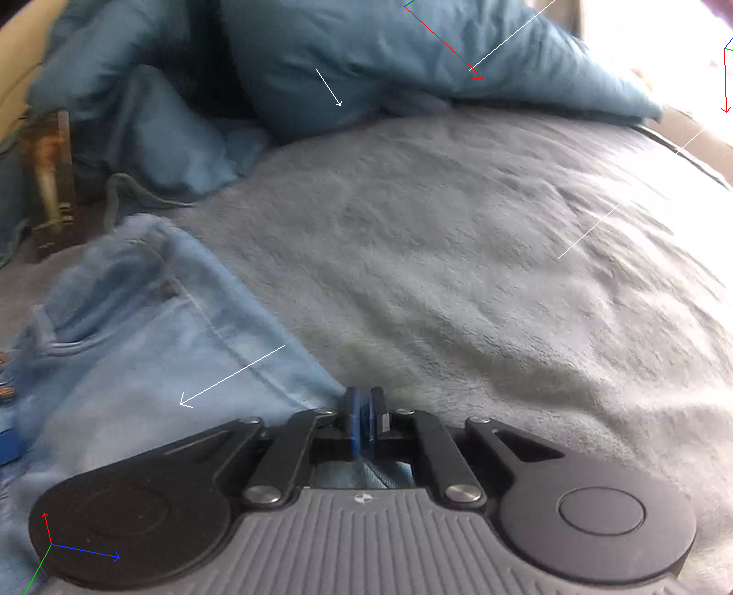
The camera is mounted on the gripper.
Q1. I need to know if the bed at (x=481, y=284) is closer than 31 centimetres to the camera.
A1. Yep

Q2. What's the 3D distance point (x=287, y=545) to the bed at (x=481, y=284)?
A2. 16.2 centimetres

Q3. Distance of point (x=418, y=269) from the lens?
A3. 18.3 centimetres

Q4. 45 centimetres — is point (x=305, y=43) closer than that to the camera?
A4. Yep

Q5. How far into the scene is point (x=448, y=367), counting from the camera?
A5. 14.3 centimetres

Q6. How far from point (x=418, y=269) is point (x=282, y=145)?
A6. 21.9 centimetres

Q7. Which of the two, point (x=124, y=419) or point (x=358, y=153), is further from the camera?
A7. Point (x=358, y=153)

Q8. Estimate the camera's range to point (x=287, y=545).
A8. 4.5 centimetres

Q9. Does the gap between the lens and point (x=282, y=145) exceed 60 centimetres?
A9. Nope

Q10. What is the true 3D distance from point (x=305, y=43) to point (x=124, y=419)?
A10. 32.3 centimetres

